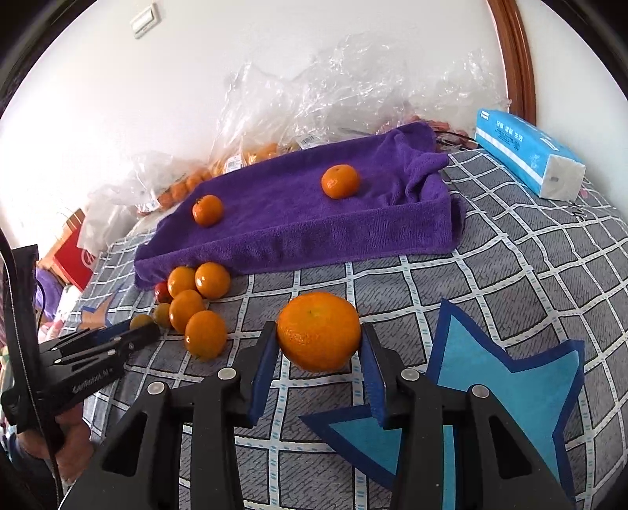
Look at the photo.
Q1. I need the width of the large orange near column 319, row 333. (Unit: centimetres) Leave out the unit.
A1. 3.7

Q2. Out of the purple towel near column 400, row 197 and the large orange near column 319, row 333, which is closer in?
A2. large orange

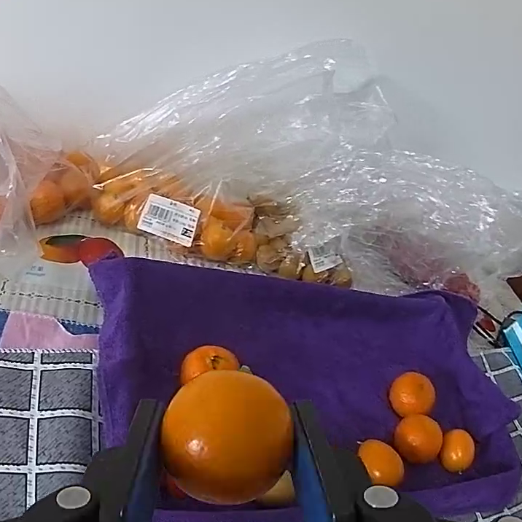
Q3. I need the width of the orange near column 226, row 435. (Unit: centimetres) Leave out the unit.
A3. 3.0

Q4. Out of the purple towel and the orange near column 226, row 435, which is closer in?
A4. orange

